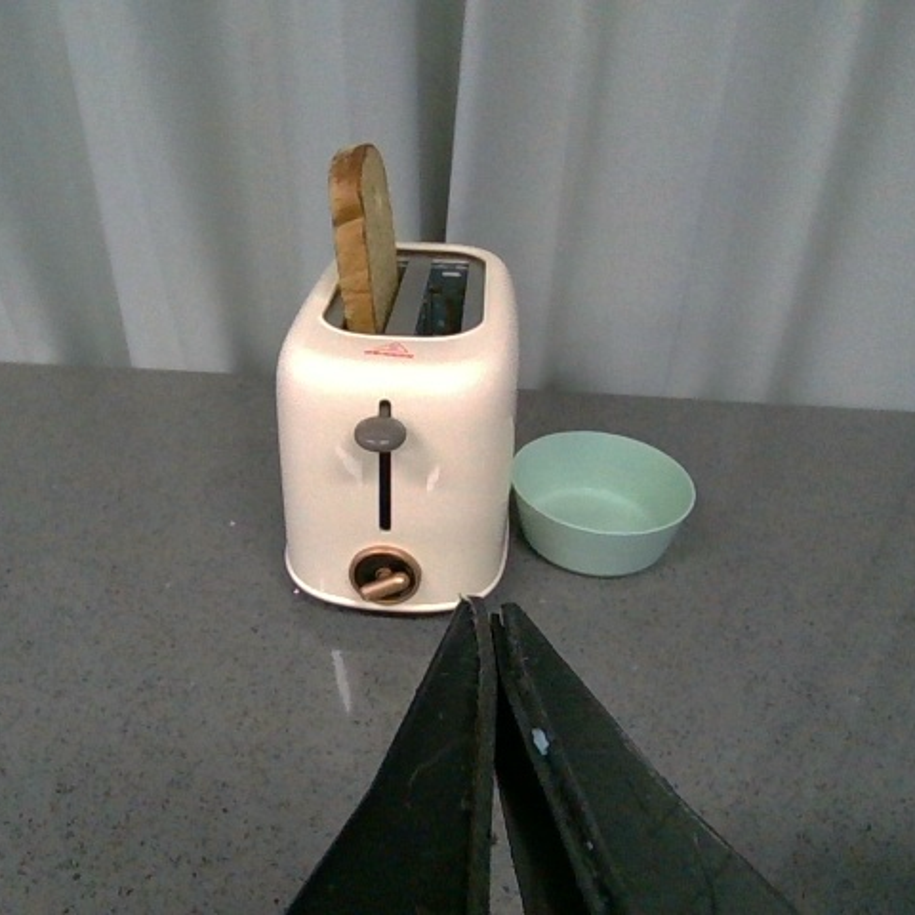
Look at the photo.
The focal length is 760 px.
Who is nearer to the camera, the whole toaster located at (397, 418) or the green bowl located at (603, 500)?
the whole toaster

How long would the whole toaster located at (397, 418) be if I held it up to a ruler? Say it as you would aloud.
eight inches

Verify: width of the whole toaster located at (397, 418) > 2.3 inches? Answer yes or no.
yes

